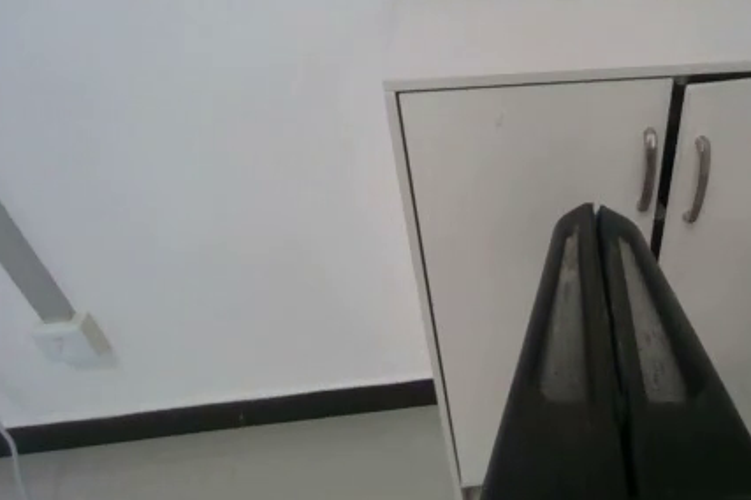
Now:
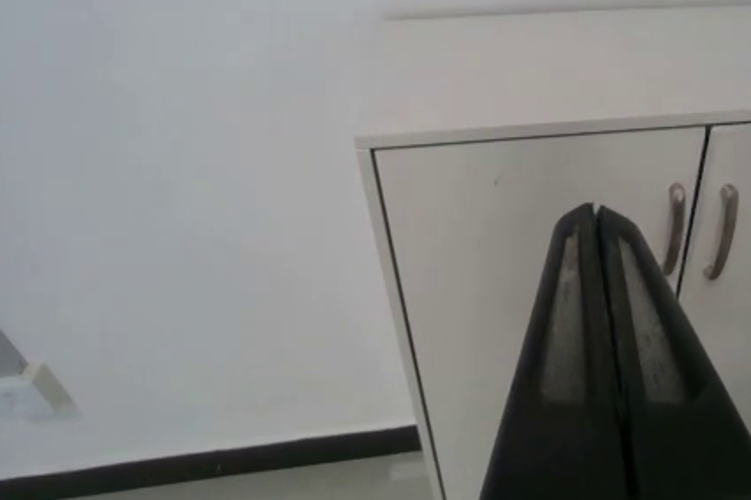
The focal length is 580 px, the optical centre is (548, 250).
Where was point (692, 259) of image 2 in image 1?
[671, 205]
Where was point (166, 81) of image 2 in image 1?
[209, 52]
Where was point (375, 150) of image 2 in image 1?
[399, 93]
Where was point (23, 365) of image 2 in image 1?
[71, 312]
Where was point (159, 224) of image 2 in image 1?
[197, 182]
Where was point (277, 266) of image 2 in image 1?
[300, 224]
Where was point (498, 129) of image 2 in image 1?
[501, 78]
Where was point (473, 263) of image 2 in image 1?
[480, 196]
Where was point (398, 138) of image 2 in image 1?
[419, 82]
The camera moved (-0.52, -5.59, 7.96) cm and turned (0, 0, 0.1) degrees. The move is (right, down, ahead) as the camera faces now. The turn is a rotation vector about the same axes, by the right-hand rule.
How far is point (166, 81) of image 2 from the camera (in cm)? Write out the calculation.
Same point in image 1: (209, 52)
Lens distortion: small
With the camera's turn undone = (209, 52) rotated by (0, 0, -0.1) degrees = (209, 53)
Disparity in x = 209 - 166 = 43 px
Pixels from centre = 209 - 548 = -339 px
Depth = (focal length * move right - pixels from centre * move ahead) / disparity = (580 * (-0.52) - (-339) * 7.96) / 43 = (-301.6 - (-2698.44)) / 43 = 2396.84 / 43 = 55.7 cm
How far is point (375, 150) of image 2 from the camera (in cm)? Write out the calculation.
Same point in image 1: (399, 93)
Lens distortion: small
With the camera's turn undone = (399, 93) rotated by (0, 0, -0.1) degrees = (399, 93)
Disparity in y = 93 - 150 = -57 px
Pixels from centre = 93 - 250 = -157 px
Depth = (focal length * move down - pixels from centre * move ahead) / disparity = (580 * (-5.59) - (-157) * 7.96) / (-57) = (-3242.2 - (-1249.72)) / (-57) = -1992.48 / (-57) = 35.0 cm
